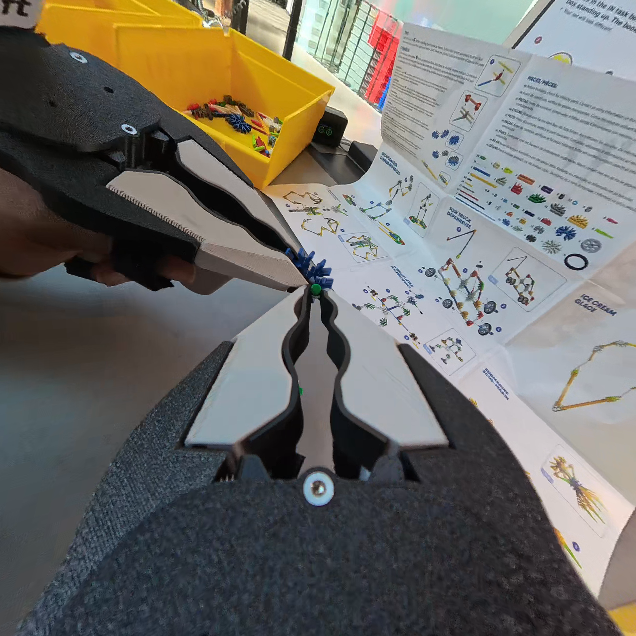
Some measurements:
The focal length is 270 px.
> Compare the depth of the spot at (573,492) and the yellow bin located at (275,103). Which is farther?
The yellow bin located at (275,103) sits farther back.
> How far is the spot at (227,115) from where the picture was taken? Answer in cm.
Looks like 48.4 centimetres.
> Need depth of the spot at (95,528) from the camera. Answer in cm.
The depth is 4.9 centimetres.
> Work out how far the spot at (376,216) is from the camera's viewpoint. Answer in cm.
It's about 46.5 centimetres away.
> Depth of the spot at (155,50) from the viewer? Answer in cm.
The spot at (155,50) sits about 34.9 centimetres away.
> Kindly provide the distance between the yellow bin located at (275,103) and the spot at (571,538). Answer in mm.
My estimate is 759 millimetres.
